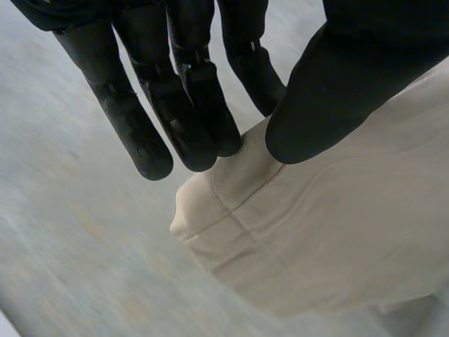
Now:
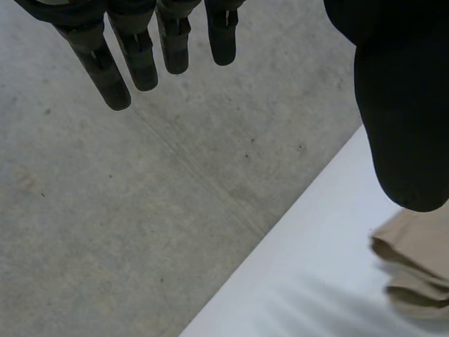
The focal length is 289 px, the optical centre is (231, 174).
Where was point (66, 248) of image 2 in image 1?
[228, 319]
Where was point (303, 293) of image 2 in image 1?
out of view
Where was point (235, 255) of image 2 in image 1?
[413, 326]
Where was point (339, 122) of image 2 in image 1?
out of view
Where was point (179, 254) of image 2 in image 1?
[345, 325]
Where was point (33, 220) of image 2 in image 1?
[196, 290]
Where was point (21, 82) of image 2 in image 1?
[176, 159]
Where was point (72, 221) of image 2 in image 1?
[231, 290]
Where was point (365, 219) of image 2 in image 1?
out of view
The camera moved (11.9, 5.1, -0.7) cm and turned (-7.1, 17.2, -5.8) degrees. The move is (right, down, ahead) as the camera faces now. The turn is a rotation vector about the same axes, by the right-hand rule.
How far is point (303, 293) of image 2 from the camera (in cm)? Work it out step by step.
In image 1: out of view, so can't triangulate
Depth ≈ 40.6 cm
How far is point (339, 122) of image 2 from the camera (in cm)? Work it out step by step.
In image 1: out of view, so can't triangulate
Depth ≈ 71.4 cm
